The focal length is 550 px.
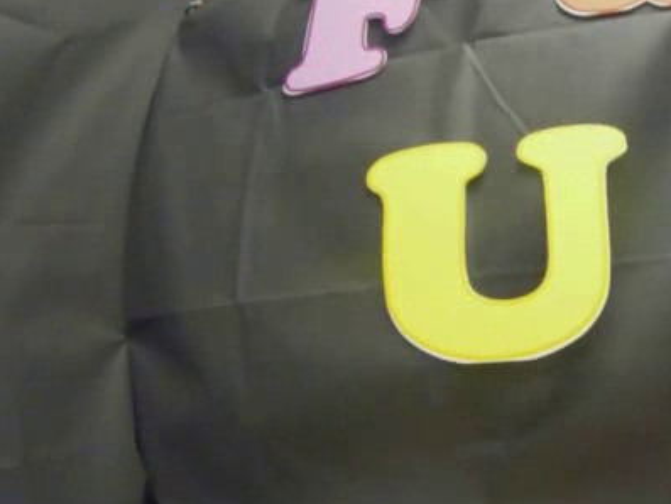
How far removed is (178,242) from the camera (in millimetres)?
1117

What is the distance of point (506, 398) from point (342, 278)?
352mm

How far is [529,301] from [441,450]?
294mm

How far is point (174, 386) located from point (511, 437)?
2.264ft

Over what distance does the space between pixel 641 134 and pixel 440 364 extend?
514 millimetres

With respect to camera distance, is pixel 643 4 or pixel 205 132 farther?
pixel 205 132

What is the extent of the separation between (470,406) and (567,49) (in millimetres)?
697

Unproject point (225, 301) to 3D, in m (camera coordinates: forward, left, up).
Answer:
(1.028, 0.215, -0.093)

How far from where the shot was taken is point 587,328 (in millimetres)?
701

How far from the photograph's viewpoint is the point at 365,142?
3.152ft

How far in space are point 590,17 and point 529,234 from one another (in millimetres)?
480

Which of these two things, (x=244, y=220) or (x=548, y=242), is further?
(x=244, y=220)

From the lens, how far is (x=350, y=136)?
0.980m

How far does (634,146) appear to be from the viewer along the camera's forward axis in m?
0.732

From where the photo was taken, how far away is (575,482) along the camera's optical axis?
66.0cm

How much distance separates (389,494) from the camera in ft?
2.632

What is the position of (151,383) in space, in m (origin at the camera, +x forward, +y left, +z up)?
(1.098, 0.420, -0.271)

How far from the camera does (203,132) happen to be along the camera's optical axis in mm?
1166

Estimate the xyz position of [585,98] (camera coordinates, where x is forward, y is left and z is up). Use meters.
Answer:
(0.794, -0.373, 0.298)

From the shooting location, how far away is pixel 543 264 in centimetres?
76.3

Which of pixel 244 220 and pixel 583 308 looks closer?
pixel 583 308
